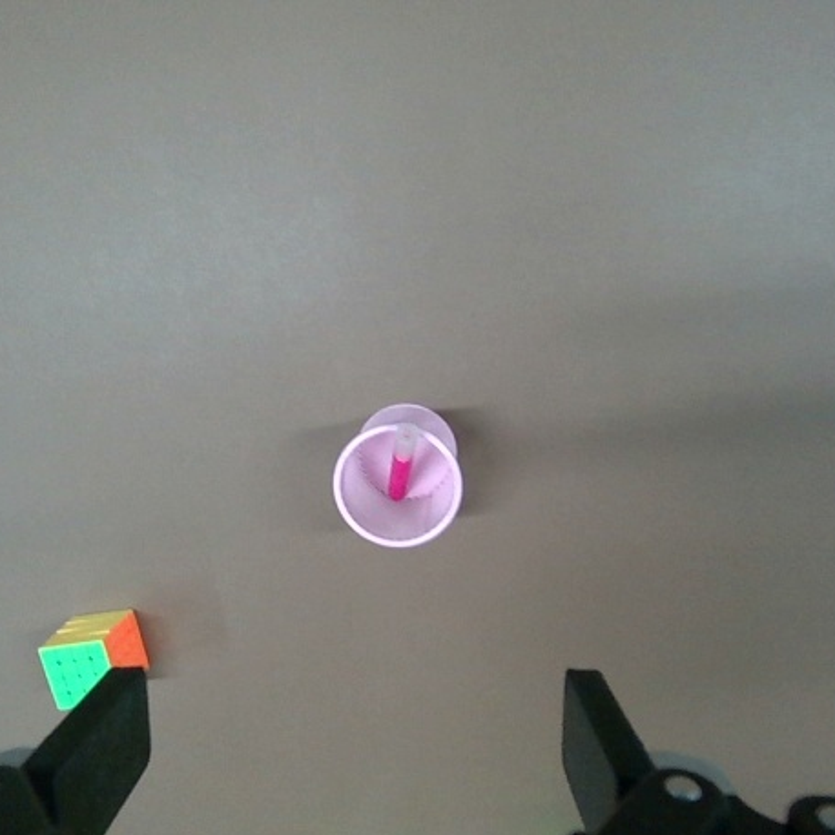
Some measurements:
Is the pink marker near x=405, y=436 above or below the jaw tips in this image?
The pink marker near x=405, y=436 appears above the jaw tips in the image.
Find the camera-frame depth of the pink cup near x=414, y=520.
The pink cup near x=414, y=520 is at a depth of 54.5 centimeters.
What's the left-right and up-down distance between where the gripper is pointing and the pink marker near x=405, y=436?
Before approaching the pink marker near x=405, y=436, the arm must first move 1.3 centimeters right and 4.0 centimeters up.
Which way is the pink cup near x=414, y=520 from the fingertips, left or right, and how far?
For the fingers to line up with the pink cup near x=414, y=520, the hand should shift 2.0 centimeters right.
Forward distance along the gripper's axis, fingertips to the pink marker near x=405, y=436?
The approach depth from the fingertips to the pink marker near x=405, y=436 is about 32.4 centimeters.
